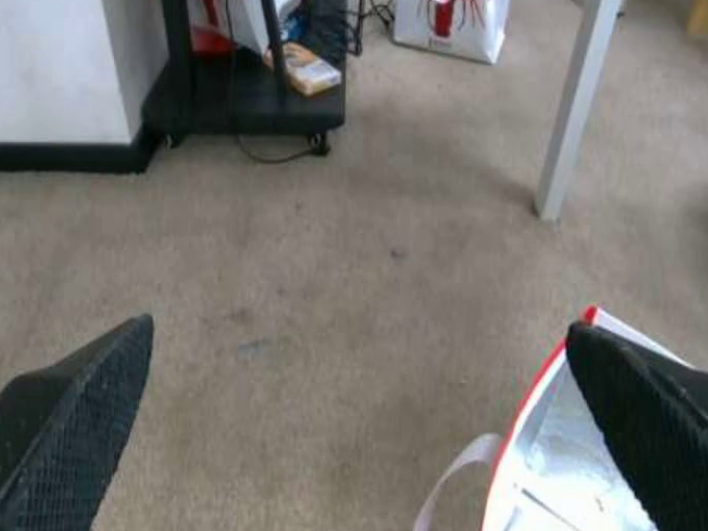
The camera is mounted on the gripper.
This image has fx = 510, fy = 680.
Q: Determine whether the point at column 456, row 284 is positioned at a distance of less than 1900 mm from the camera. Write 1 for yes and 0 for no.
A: 1
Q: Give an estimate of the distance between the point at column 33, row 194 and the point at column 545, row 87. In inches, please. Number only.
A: 47.3
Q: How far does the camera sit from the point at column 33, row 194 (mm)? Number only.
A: 926
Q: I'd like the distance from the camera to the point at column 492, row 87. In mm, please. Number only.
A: 1319
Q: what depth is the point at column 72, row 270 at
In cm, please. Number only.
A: 79.7
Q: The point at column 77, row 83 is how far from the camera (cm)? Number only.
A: 90.5
